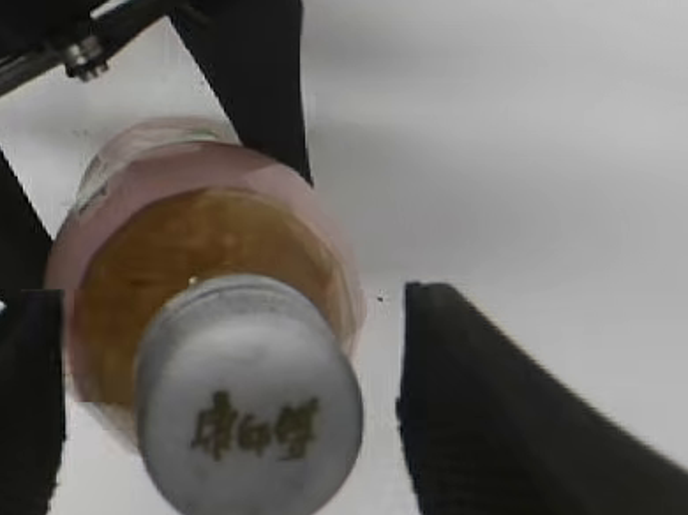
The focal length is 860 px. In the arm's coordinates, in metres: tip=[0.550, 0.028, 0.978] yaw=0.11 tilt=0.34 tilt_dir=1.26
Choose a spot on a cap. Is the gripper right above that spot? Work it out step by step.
Cap: pixel (247, 403)
Spot straight below the gripper: (239, 353)
Error right in the image: about 0.000 m
Error up in the image: about -0.005 m
Image right, in the arm's axes = (cos(yaw), sin(yaw)) = (cos(0.11), sin(0.11)) = (0.994, 0.110)
Image up, in the arm's axes = (-sin(yaw), cos(yaw)) = (-0.110, 0.994)
Move = error right * image right + error up * image up = 0.000 * (0.994, 0.110) + (-0.005) * (-0.110, 0.994) = (0.001, -0.005) m
Goal = tip + move = (0.550, 0.028) + (0.001, -0.005) = (0.551, 0.023) m
Length of the move = sqrt(0.001^2 + (-0.005)^2) = 0.005 m
Lined up (within 0.02 m)? 0.005 < 0.02, so yes
